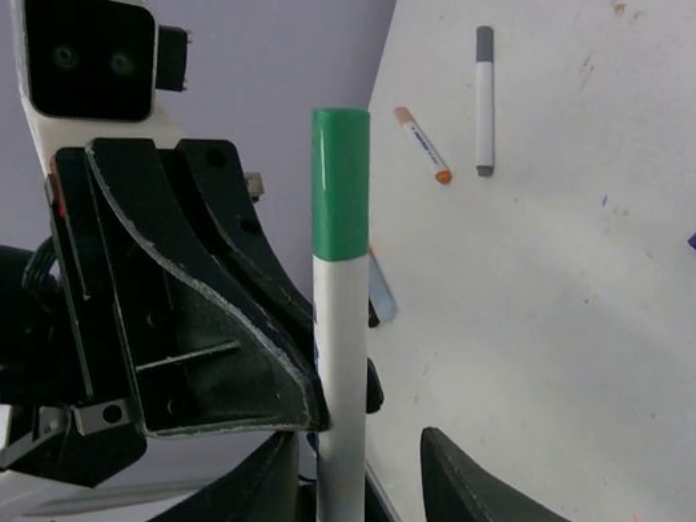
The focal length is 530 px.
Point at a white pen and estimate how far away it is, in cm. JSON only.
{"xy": [483, 32], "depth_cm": 42.0}
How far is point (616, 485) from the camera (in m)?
0.313
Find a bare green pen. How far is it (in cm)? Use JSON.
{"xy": [340, 129], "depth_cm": 9.9}
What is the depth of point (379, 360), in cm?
56.6
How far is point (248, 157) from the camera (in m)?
0.623
